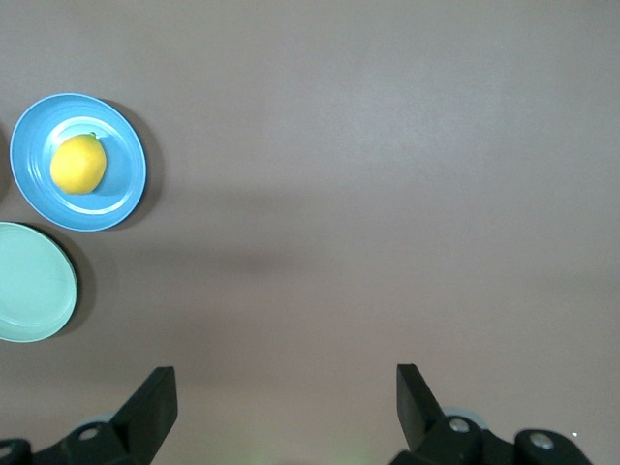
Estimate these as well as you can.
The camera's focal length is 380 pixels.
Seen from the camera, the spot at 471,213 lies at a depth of 56.8 cm.
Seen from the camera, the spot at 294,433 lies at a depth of 65.5 cm.
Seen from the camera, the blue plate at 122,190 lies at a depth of 56.7 cm.
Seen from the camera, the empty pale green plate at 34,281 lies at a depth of 60.2 cm.
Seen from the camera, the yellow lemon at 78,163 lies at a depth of 51.1 cm.
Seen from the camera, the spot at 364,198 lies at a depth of 56.8 cm.
